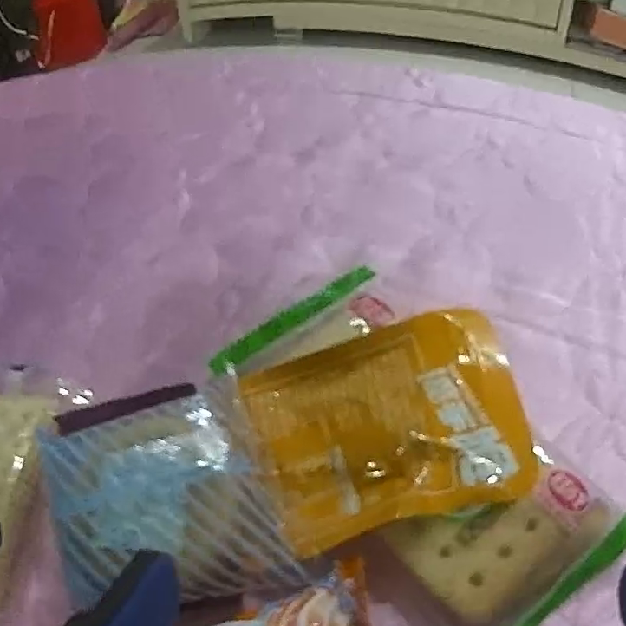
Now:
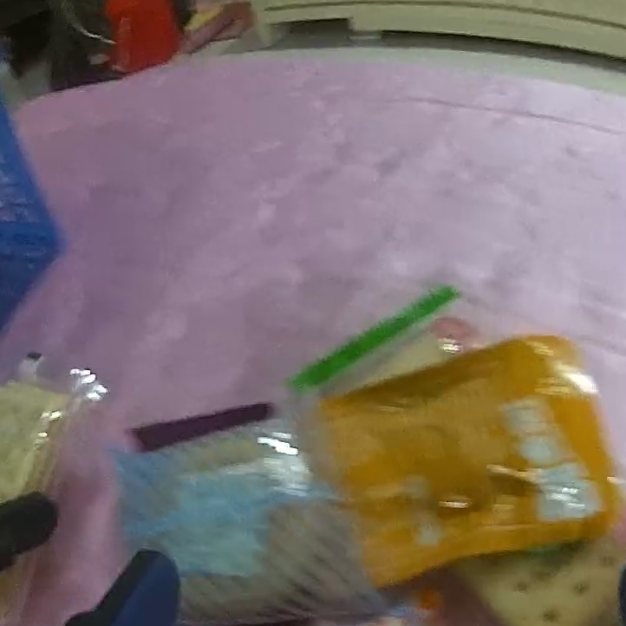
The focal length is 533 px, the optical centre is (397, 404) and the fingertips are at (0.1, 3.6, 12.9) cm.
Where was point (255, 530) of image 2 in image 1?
[179, 505]
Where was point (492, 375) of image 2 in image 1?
[407, 347]
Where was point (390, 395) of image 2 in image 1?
[309, 371]
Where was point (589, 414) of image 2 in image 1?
[505, 384]
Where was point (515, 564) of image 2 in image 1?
[437, 528]
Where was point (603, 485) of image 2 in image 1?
[522, 451]
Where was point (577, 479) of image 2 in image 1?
[494, 443]
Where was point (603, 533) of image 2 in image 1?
[524, 496]
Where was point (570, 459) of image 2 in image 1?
[487, 423]
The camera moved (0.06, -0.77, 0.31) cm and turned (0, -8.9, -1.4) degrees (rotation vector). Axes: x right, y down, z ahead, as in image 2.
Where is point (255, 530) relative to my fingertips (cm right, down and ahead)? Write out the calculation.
Match in image 1: (179, 505)
Lens distortion: significant, but it mostly cancels in the depth
Corrected for the turn = (179, 505) rotated by (0, 8.9, 1.4) degrees = (268, 496)
Parallax in y = 496 - 530 = -34 px
Pixels from centre = 496 - 404 = 92 px
Depth = (focal length * move down - pixels from centre * move ahead) / parallax = (533 * (-0.77) - 92 * 0.31) / (-34) = (-410.41 - 28.52) / (-34) = -438.93 / (-34) = 12.9 cm
Right of the camera ≈ -3.6 cm
Down from the camera ≈ 3.2 cm
Offset = (right, down, depth) - fingertips = (-3.6, 3.2, 12.9) - (0.1, 3.6, 12.9) = (-3.7, -0.4, 0.0) cm
Would closing now pinch that exact spot? maybe
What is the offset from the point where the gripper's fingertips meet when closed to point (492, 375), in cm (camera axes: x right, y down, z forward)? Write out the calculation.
Match in image 1: (407, 347)
Lens distortion: small
Corrected for the turn = (407, 347) rotated by (0, 8.9, 1.4) degrees = (492, 347)
Parallax in y = 347 - 375 = -28 px
Pixels from centre = 347 - 404 = -57 px
Depth = (focal length * move down - pixels from centre * move ahead) / parallax = (533 * (-0.77) - (-57) * 0.31) / (-28) = (-410.41 - (-17.67)) / (-28) = -392.74 / (-28) = 14.0 cm
Right of the camera = (x - centre x) * depth / focal length = (492 - 397) * 14.0 / 533 = 2.5 cm
Down from the camera = (y - centre y) * depth / focal length = (375 - 404) * 14.0 / 533 = -0.8 cm
Offset = (right, down, depth) - fingertips = (2.5, -0.8, 14.0) - (0.1, 3.6, 12.9) = (2.4, -4.4, 1.1) cm
Would closing now pinch that exact spot? no
